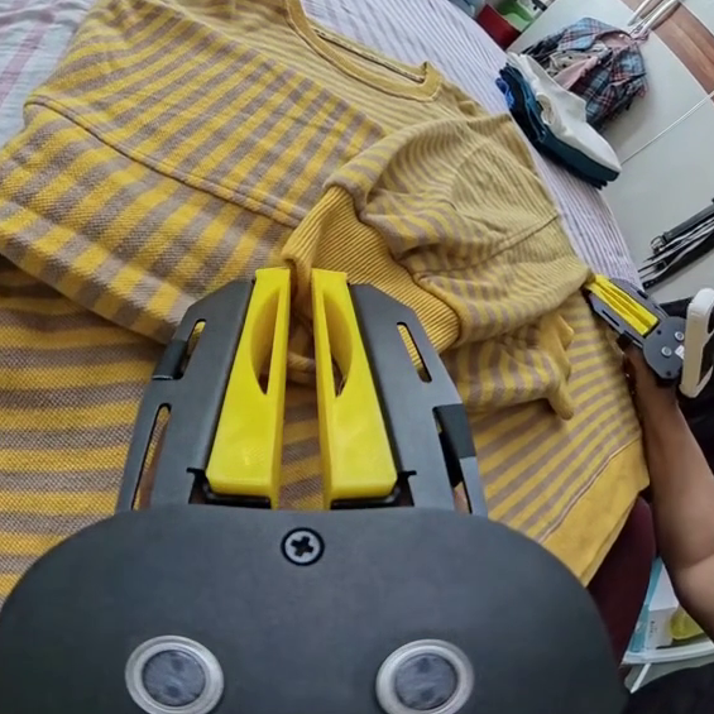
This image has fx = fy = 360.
far object the surface at column 46, row 393 vs the surface at column 302, row 417 - the surface at column 302, row 417
Euclidean the surface at column 302, row 417–the surface at column 46, row 393 - 11.6 centimetres
camera-to-surface at column 585, row 406 distance - 37.0 centimetres
lens-to-surface at column 293, row 15 distance - 25.4 centimetres
range the surface at column 293, row 15 to the surface at column 489, row 105 - 45.5 centimetres
camera range to the surface at column 183, row 420 - 7.2 centimetres
